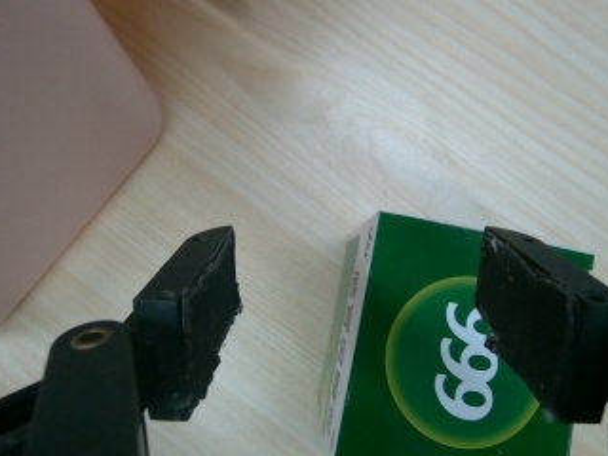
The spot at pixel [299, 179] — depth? From where the picture was taken, the spot at pixel [299, 179] is about 21.6 centimetres away.
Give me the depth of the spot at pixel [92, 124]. Relative to the camera, the spot at pixel [92, 124] sits at a depth of 16.0 centimetres.
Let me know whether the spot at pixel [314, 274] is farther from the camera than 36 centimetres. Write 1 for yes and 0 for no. 0
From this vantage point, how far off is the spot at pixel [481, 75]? Looking through the camera, the spot at pixel [481, 75] is about 22.5 centimetres away.
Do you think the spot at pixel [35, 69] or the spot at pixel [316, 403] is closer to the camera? Between the spot at pixel [35, 69] and the spot at pixel [316, 403], the one closer to the camera is the spot at pixel [35, 69].
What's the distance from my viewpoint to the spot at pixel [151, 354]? The camera depth at the spot at pixel [151, 354] is 6.9 centimetres.
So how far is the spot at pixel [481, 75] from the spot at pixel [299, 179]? Between the spot at pixel [481, 75] and the spot at pixel [299, 179], the distance is 11.8 centimetres.
